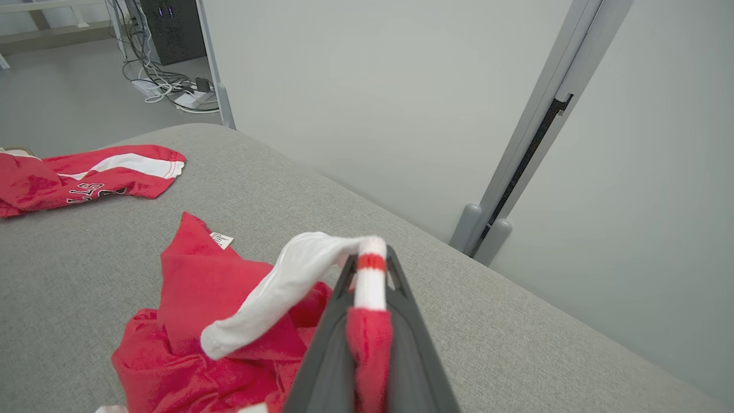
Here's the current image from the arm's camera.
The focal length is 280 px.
Check the photo: how much farther is the surface at column 268, row 66 than the surface at column 654, row 196?
1) 382 mm
2) 162 mm
3) 249 mm
4) 106 mm
1)

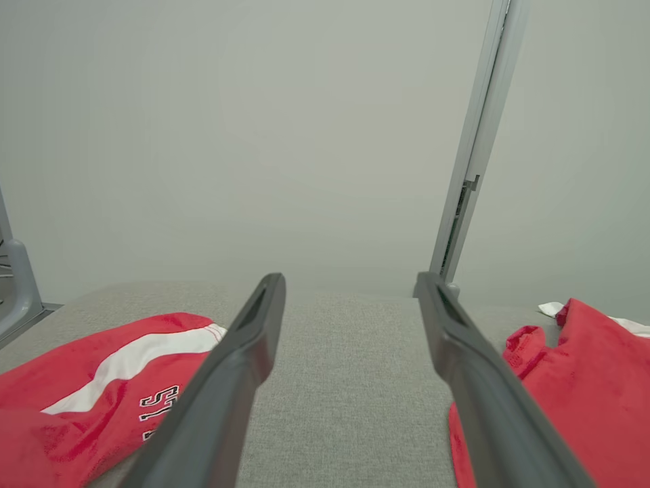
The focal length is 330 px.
Check the photo: how much farther is the post at pixel column 477, row 135 than the surface at column 527, row 434?
1) 4835 mm
2) 1226 mm
3) 618 mm
4) 2435 mm
3)

